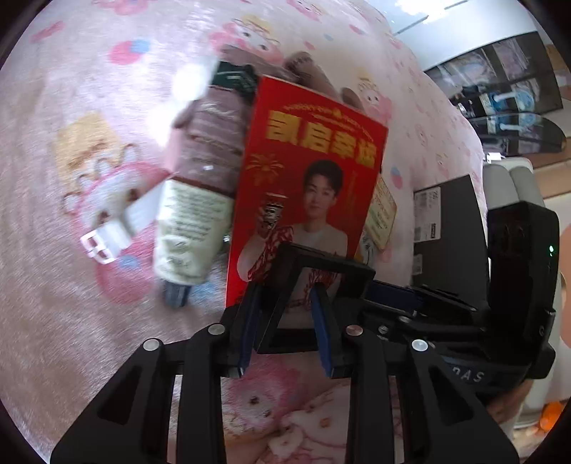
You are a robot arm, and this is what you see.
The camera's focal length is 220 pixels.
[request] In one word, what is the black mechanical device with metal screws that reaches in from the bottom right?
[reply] Gripper
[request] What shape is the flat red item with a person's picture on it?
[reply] Rectangular
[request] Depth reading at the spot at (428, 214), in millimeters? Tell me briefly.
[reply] The depth is 268 millimetres.
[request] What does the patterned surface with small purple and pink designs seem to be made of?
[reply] It seems to be made of fabric.
